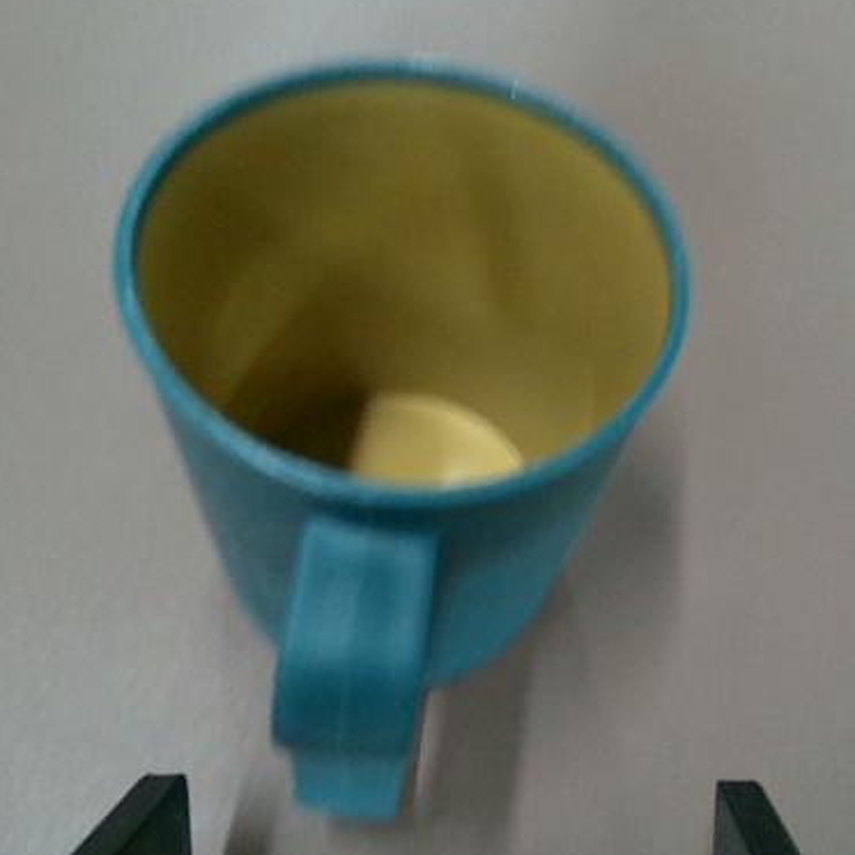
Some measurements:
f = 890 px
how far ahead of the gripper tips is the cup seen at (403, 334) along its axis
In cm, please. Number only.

4.8

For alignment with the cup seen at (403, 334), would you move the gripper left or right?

left

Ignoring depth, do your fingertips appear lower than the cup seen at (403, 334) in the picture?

yes

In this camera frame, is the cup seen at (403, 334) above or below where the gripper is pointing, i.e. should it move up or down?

up

